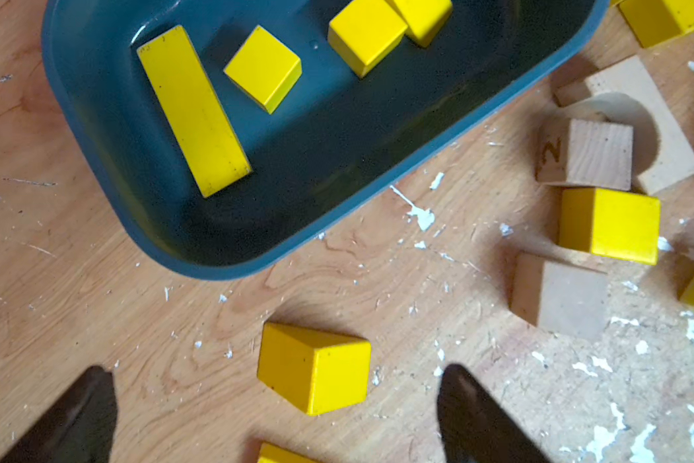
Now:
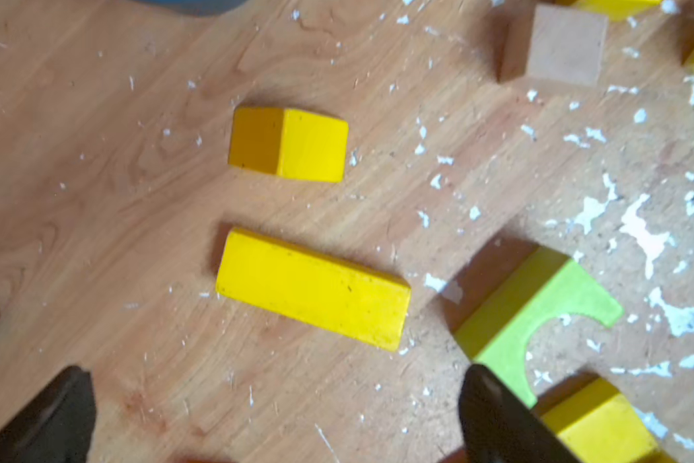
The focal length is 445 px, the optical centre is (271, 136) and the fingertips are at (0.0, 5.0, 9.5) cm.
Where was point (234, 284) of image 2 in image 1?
out of view
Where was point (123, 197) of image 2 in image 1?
[155, 407]
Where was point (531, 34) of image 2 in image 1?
[541, 288]
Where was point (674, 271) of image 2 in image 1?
out of view
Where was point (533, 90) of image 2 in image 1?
[544, 329]
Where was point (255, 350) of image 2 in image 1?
out of view
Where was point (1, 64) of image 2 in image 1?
[43, 269]
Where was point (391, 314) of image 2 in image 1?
out of view
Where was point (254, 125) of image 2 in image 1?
[284, 357]
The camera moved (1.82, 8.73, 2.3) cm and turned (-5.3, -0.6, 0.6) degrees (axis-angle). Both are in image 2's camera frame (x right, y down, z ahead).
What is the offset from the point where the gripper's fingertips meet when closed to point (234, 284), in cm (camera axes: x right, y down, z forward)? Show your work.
Same point in image 1: out of view, so can't triangulate
Depth ≈ 21.4 cm
Right of the camera ≈ -1.8 cm
Down from the camera ≈ 6.7 cm
Offset = (right, down, depth) - fingertips = (-1.8, 6.7, 21.4) - (0.0, 5.0, 9.5) = (-1.8, 1.7, 11.9) cm
Between the fingers? no
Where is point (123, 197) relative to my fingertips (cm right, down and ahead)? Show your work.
Same point in image 1: (155, 407)
Lens distortion: small, but non-square pixels can throw off triangulation
Depth ≈ 23.6 cm
Right of the camera ≈ -7.9 cm
Down from the camera ≈ 3.0 cm
Offset = (right, down, depth) - fingertips = (-7.9, 3.0, 23.6) - (0.0, 5.0, 9.5) = (-7.9, -2.0, 14.1) cm
Between the fingers? no
